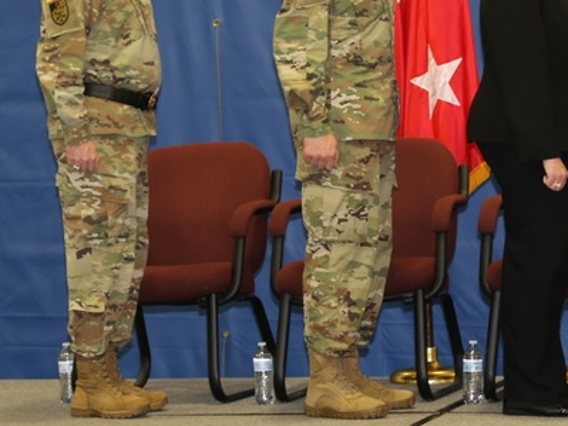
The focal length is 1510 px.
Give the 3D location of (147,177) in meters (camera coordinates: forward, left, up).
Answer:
(4.97, 0.45, 0.12)

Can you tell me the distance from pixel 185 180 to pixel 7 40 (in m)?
1.13

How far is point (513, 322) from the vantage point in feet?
14.5

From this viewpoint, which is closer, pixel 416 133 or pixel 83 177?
pixel 83 177

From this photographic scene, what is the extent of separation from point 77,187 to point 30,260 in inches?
62.5

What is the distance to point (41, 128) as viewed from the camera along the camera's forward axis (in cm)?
615

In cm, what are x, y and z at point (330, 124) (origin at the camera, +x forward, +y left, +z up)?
(454, -14, 27)

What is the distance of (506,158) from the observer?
14.3 feet

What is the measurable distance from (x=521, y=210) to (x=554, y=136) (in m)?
0.26

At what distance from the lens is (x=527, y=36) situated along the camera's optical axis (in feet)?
13.9

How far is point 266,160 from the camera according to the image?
227 inches

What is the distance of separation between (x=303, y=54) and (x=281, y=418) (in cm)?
111

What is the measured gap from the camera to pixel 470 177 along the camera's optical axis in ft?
18.7

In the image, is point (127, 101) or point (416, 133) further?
point (416, 133)

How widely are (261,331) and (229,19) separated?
135cm

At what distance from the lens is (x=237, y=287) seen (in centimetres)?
521

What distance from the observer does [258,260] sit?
539 cm

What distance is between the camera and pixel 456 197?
5.10 m

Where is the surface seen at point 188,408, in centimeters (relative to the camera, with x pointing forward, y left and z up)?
(501, 31, -64)

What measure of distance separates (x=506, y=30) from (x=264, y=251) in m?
1.50
